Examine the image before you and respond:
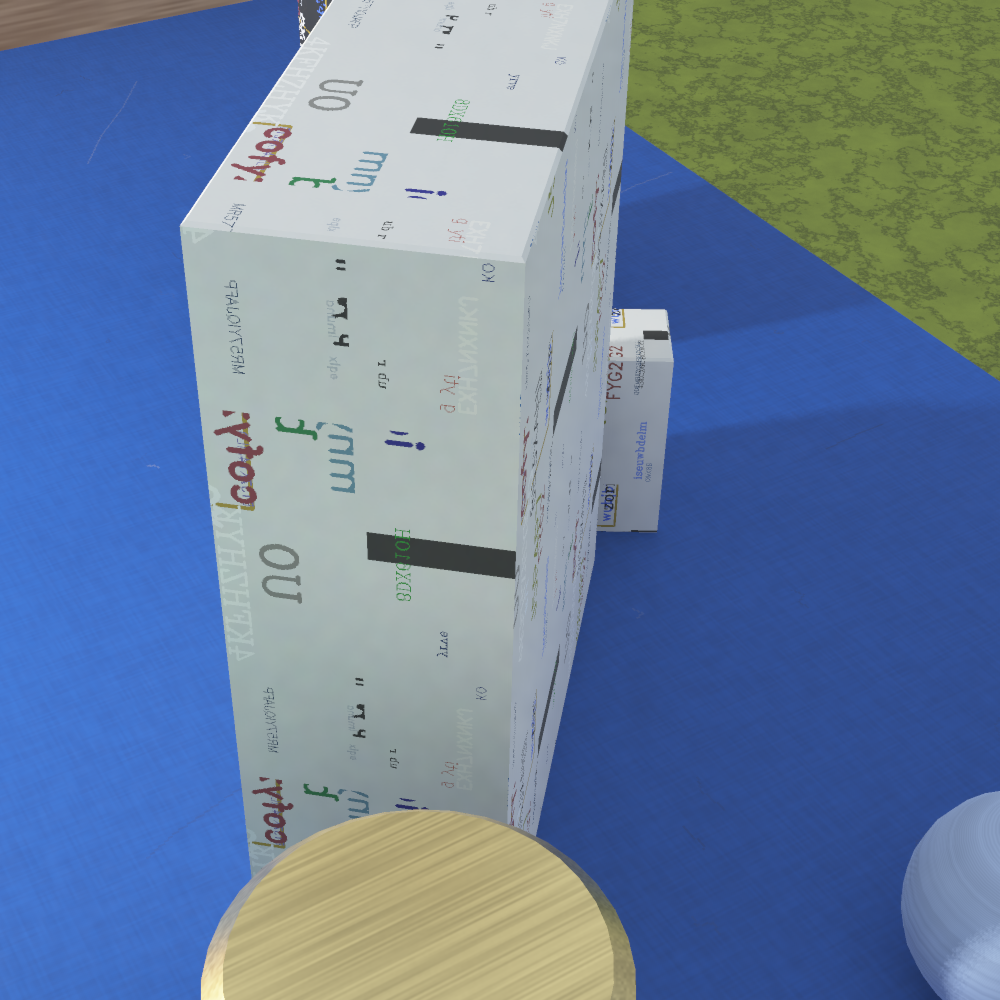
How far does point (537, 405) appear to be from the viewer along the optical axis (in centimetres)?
32.8

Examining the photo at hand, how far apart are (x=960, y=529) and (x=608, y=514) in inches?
4.60

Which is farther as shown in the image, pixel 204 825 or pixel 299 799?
pixel 204 825

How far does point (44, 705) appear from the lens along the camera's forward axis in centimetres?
48.5

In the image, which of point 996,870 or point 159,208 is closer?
point 996,870

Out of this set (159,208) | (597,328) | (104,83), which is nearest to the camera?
(597,328)

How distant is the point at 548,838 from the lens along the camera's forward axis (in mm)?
450

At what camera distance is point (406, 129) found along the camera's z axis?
0.32 m

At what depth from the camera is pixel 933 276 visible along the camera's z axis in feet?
6.86

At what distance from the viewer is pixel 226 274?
29.6 cm

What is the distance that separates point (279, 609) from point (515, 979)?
9.6 cm

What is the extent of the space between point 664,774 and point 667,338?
0.444ft

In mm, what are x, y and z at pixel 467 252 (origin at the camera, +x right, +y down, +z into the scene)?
(-5, -42, 286)

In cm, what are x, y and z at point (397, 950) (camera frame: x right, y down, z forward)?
(-1.7, 7.7, 28.8)

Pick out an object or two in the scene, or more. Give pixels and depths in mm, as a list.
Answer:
- box (410,402): 306 mm

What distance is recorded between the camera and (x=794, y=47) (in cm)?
263.4

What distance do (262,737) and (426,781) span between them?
0.121 ft

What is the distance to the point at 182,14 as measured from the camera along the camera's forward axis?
0.88m
